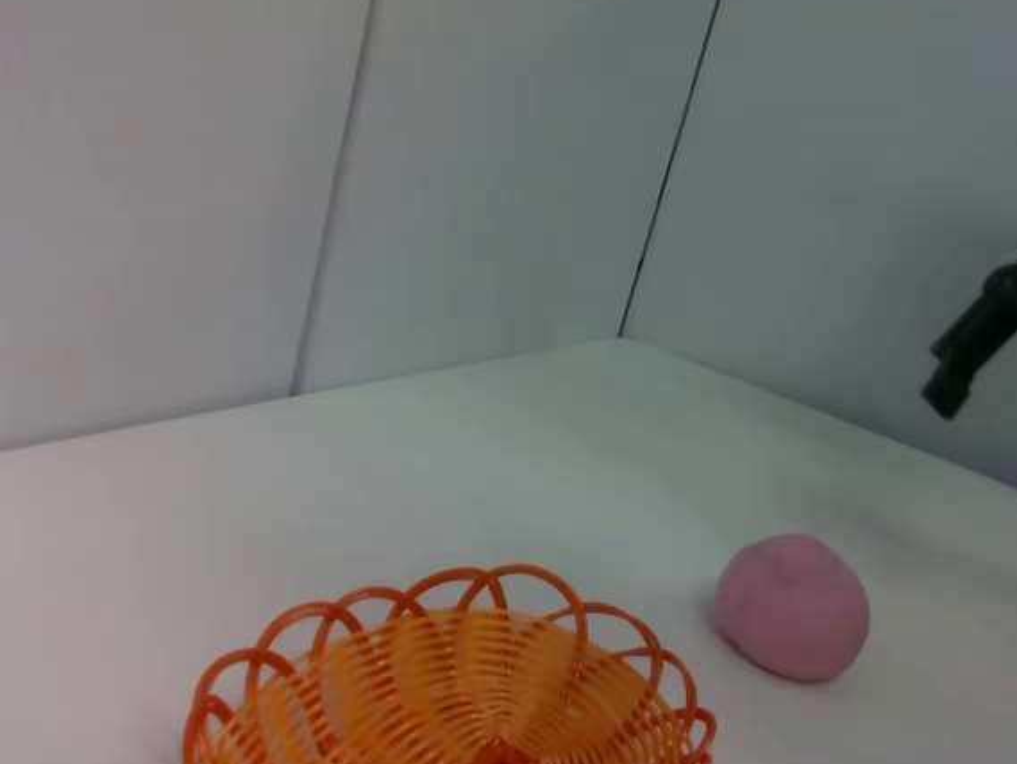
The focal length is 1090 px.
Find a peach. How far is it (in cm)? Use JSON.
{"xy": [794, 605], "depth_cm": 44.5}
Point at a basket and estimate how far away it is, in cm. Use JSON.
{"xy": [449, 702], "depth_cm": 35.6}
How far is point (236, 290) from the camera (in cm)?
55.9
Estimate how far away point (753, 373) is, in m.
0.92
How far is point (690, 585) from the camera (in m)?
0.52
